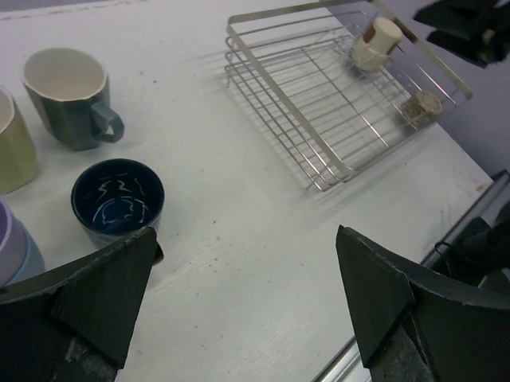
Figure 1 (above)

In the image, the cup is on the left.
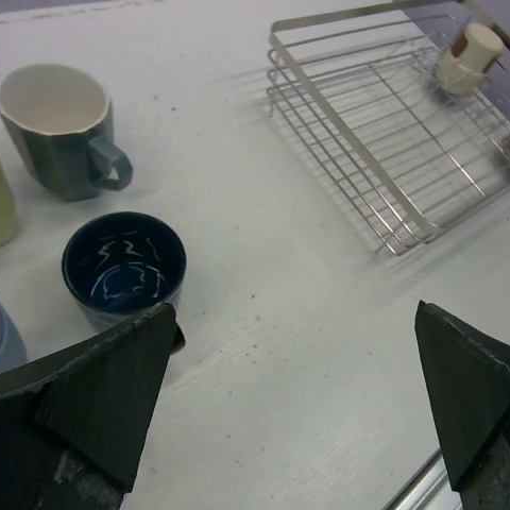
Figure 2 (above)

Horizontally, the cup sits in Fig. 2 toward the left.
